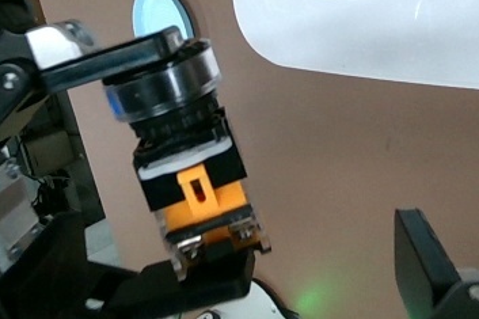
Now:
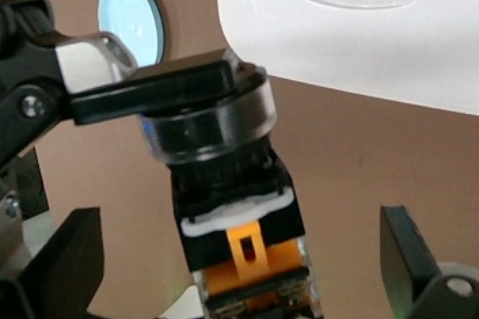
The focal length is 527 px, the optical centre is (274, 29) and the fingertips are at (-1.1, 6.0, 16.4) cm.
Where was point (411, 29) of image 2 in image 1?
[409, 11]
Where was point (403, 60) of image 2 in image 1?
[404, 41]
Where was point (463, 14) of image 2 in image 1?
out of view
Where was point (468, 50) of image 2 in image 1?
[463, 27]
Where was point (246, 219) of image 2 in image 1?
[189, 163]
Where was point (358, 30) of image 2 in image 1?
[361, 16]
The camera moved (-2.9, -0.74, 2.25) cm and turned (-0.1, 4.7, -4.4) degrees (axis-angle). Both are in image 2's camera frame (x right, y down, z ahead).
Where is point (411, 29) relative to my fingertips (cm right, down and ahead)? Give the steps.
Match in image 1: (409, 11)
Lens distortion: small
Without the rotation = (409, 11) rotated by (0.1, -4.7, 4.4) degrees = (365, 19)
Parallax in x = 365 - 411 = -46 px
Pixels from centre = 365 - 274 = 91 px
Depth = (focal length * move right - pixels from centre * move ahead) / parallax = (527 * (-2.9) - 91 * 2.25) / (-46) = (-1528.3 - 204.75) / (-46) = -1733.05 / (-46) = 37.7 cm
Right of the camera = (x - centre x) * depth / focal length = (411 - 274) * 37.7 / 527 = 9.8 cm
Down from the camera = (y - centre y) * depth / focal length = (29 - 29) * 37.7 / 527 = 0.0 cm
From the fingertips = (right, down, depth) - fingertips = (9.8, 0.0, 37.7) - (-1.1, 6.0, 16.4) = (10.9, -6.0, 21.3) cm
Would the fingertips close on that exact spot? no
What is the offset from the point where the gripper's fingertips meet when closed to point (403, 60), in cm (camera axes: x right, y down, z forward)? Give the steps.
Match in image 1: (404, 41)
Lens distortion: small
Without the rotation = (404, 41) rotated by (0.1, -4.7, 4.4) degrees = (358, 48)
Parallax in x = 358 - 403 = -45 px
Pixels from centre = 358 - 274 = 84 px
Depth = (focal length * move right - pixels from centre * move ahead) / parallax = (527 * (-2.9) - 84 * 2.25) / (-45) = (-1528.3 - 189) / (-45) = -1717.3 / (-45) = 38.2 cm
Right of the camera = (x - centre x) * depth / focal length = (403 - 274) * 38.2 / 527 = 9.4 cm
Down from the camera = (y - centre y) * depth / focal length = (60 - 29) * 38.2 / 527 = 2.2 cm
From the fingertips = (right, down, depth) - fingertips = (9.4, 2.2, 38.2) - (-1.1, 6.0, 16.4) = (10.5, -3.8, 21.8) cm
Would the fingertips close on that exact spot? no
